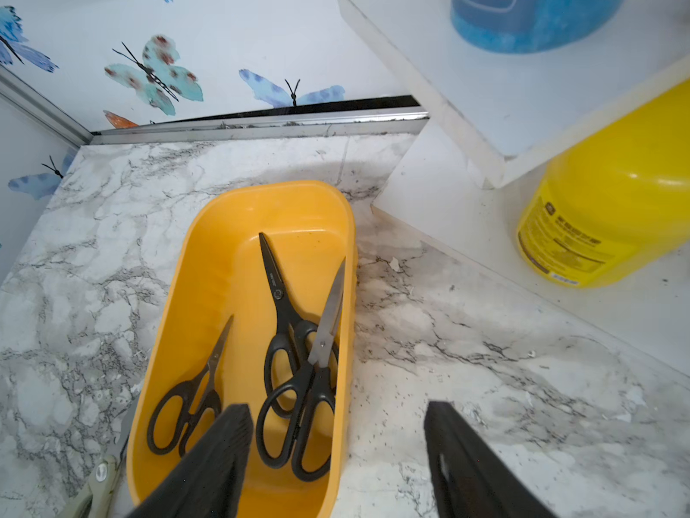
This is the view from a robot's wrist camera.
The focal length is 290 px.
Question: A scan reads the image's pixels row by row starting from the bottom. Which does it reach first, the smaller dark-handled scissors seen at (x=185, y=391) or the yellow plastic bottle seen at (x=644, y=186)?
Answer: the smaller dark-handled scissors

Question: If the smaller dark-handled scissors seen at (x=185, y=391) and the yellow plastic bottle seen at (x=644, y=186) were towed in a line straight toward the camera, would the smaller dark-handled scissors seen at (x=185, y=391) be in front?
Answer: no

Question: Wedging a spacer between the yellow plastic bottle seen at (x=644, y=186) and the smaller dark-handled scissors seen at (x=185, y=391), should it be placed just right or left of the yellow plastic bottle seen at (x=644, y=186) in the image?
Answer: left

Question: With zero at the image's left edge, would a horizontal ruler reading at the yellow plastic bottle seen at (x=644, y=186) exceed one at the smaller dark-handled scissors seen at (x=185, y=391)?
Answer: yes

